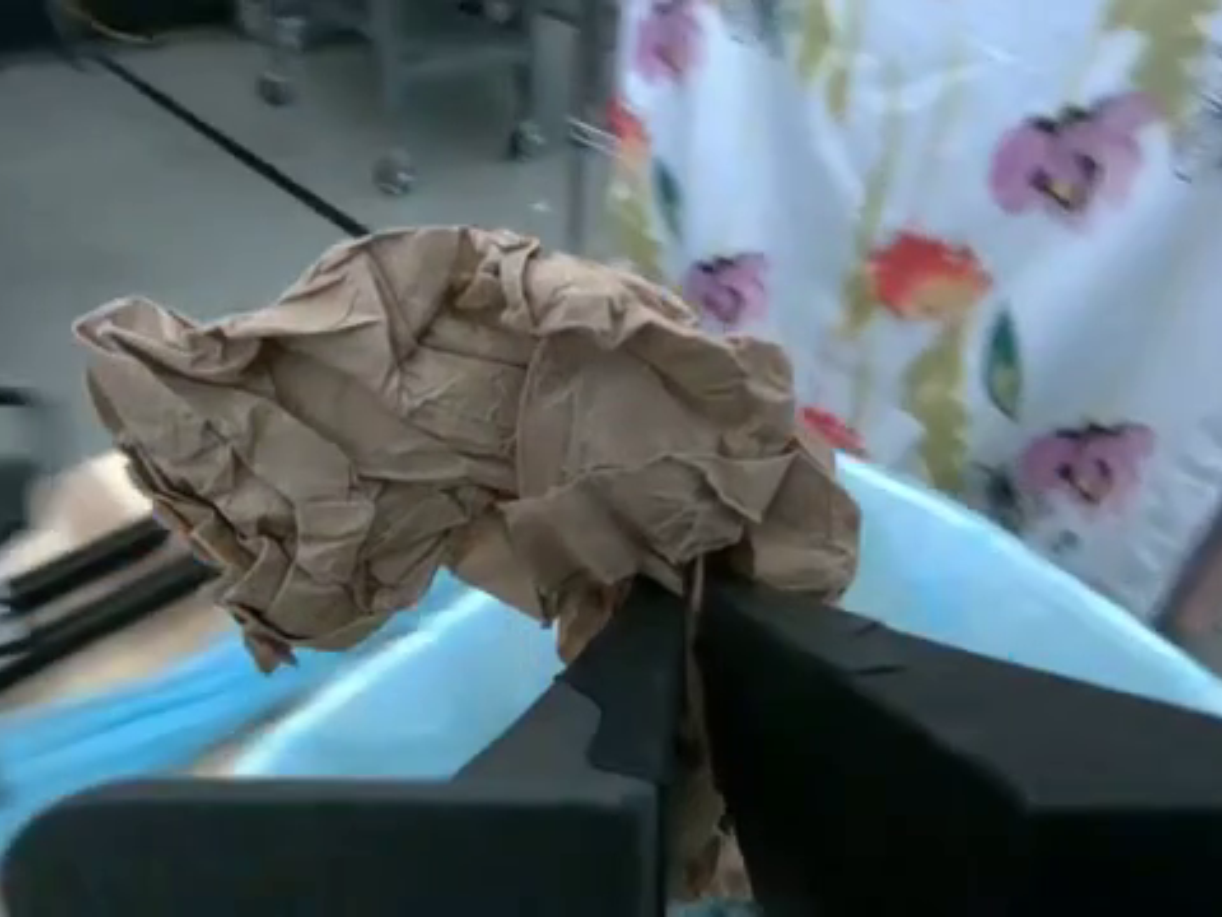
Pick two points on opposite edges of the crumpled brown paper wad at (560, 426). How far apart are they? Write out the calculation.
True size ≈ 9.1 cm
Edge pixels: (161, 517), (790, 375)
Size in pixels = √((790 − 161)² + (517 − 375)²) = 645 px
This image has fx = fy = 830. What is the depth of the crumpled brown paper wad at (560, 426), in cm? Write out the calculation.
Depth = focal length × true size / size in pixels = 830 × 9.1 / 645 = 11.7 cm
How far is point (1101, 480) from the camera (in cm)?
105.2
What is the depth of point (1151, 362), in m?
0.939
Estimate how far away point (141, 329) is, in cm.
11.6
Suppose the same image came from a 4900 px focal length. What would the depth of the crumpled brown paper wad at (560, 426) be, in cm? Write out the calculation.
Depth = focal length × true size / size in pixels = 4900 × 9.1 / 645 = 69.1 cm
